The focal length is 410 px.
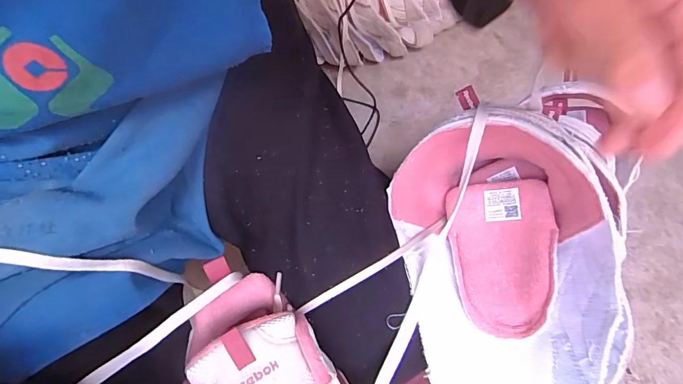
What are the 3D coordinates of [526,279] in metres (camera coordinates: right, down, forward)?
(0.131, 0.062, 0.290)

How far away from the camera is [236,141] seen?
1.025 feet

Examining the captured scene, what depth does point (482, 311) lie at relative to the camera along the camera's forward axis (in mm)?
289

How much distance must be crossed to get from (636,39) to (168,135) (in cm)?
28.0

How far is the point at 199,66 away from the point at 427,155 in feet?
0.583

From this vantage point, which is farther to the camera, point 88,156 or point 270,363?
point 88,156

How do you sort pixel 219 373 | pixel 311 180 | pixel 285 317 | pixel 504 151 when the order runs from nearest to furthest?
pixel 219 373 < pixel 285 317 < pixel 311 180 < pixel 504 151

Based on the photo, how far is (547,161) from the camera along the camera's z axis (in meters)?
0.293

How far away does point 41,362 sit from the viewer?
0.251m

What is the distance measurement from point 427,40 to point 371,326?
0.637m

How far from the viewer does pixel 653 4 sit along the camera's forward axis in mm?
164

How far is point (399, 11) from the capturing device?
70.2cm

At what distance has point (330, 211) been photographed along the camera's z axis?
0.948 feet

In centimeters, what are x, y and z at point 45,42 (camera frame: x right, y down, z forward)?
(-14.0, -7.0, 19.8)

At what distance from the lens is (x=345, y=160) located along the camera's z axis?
1.028 ft

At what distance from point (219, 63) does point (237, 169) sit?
8.3 cm

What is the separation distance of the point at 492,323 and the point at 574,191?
10.6 centimetres

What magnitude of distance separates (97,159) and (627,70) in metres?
0.312

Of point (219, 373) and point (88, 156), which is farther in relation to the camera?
point (88, 156)

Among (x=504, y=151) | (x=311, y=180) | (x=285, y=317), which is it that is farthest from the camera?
(x=504, y=151)

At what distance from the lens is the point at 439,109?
777 millimetres

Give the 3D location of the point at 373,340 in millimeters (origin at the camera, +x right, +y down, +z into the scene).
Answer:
(21, 99, 276)
